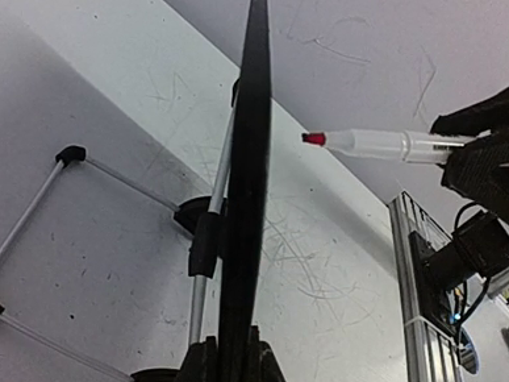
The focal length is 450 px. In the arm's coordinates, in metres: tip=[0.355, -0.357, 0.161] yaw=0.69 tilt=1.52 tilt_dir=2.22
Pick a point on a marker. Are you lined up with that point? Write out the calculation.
Marker: at (374, 144)
Where the gripper would land if lowered vertically: below the picture
Offset right in the picture ≈ 0.021 m
Offset up in the picture ≈ 0.058 m
Picture right, in the arm's axes = (cos(yaw), sin(yaw)) = (cos(0.69), sin(0.69)) = (0.771, 0.637)
Picture up, in the arm's axes = (-sin(yaw), cos(yaw)) = (-0.637, 0.771)
Move = offset right × picture right + offset up × picture up = 0.021 × (0.771, 0.637) + 0.058 × (-0.637, 0.771) = (-0.021, 0.058) m
Goal = tip + move = (0.355, -0.357) + (-0.021, 0.058) = (0.334, -0.299) m
Distance to move = √((-0.021)² + 0.058²) = 0.062 m
Lined up (within 0.02 m)? 0.062 ≥ 0.02, so no
